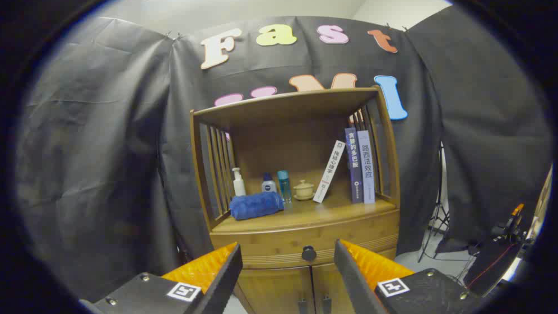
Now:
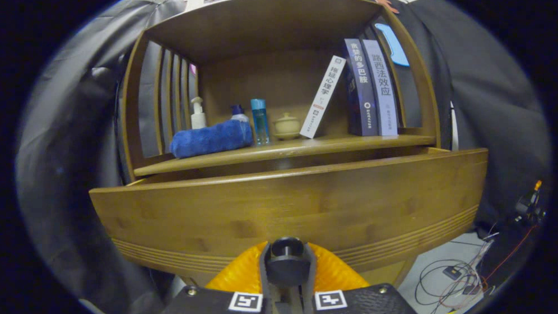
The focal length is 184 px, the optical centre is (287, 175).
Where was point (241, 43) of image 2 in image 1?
[266, 121]
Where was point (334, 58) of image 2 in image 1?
[337, 142]
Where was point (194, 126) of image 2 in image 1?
[237, 190]
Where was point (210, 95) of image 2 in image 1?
[243, 159]
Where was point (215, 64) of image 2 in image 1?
[243, 131]
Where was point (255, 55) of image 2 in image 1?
[276, 127]
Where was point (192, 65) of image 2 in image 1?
[226, 134]
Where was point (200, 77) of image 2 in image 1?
[233, 143]
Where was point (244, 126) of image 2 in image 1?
[277, 198]
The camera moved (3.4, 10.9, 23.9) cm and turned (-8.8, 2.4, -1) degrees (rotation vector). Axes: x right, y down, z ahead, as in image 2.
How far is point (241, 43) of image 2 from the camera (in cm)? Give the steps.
Match in image 1: (266, 121)
Lens distortion: too large to triangulate
Depth ≈ 40.2 cm
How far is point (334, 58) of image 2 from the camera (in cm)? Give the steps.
Match in image 1: (337, 142)
Lens distortion: too large to triangulate
Depth ≈ 34.8 cm
